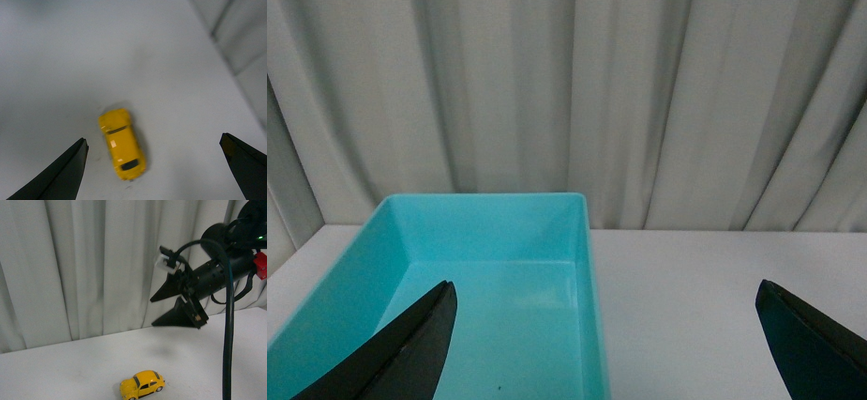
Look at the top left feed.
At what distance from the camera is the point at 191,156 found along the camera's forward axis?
255 millimetres

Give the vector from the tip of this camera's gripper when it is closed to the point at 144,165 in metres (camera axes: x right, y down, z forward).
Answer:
(0.009, 0.070, 0.143)

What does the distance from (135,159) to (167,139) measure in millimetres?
60

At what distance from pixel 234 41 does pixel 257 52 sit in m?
0.049

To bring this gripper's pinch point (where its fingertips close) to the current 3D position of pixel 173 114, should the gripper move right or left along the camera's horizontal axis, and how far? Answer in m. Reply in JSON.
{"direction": "right", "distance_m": 0.059}

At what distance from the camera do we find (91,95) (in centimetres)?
28.4

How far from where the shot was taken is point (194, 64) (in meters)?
0.315

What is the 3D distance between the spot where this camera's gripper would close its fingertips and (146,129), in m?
0.168

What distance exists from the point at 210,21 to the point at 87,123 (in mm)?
313

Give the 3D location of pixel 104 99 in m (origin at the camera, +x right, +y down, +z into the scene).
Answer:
(-0.050, -0.004, 0.283)

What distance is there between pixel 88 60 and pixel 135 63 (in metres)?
0.089

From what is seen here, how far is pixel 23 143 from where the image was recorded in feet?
0.827

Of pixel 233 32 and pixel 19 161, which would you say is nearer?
pixel 19 161

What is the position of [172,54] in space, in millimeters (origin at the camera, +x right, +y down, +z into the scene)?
(76, -93, 324)

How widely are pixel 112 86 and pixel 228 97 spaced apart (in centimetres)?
20.5

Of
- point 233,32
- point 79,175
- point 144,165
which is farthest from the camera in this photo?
point 233,32

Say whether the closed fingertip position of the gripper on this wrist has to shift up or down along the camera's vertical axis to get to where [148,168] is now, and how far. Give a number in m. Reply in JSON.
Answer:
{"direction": "down", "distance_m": 0.075}

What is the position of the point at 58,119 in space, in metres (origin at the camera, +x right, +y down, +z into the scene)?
(-0.121, 0.028, 0.267)

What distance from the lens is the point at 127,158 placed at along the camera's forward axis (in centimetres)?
23.9

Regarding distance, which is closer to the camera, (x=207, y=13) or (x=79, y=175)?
(x=79, y=175)

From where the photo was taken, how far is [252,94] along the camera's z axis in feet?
0.927

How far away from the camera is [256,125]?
27.6 centimetres

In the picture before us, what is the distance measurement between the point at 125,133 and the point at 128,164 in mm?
44

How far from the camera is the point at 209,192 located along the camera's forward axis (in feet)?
0.778

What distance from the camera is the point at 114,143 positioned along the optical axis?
0.242 m

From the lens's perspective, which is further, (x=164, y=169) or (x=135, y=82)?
(x=135, y=82)

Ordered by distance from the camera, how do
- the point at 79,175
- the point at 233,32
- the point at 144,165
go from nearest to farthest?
the point at 79,175 → the point at 144,165 → the point at 233,32
